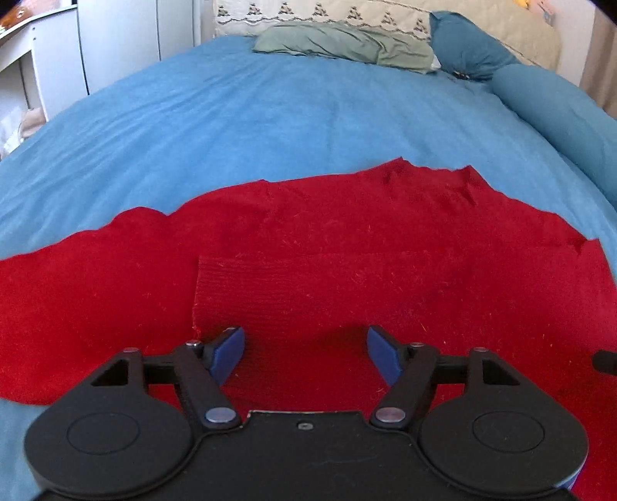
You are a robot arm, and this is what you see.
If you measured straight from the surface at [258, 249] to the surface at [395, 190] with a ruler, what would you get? ~13.5 centimetres
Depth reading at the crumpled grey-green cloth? 73.8 centimetres, roughly.
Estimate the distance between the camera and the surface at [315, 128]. It's roughly 31.8 centimetres from the lens.
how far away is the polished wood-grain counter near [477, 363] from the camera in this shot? I can't tell, because I don't see any polished wood-grain counter.
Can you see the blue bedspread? Yes.
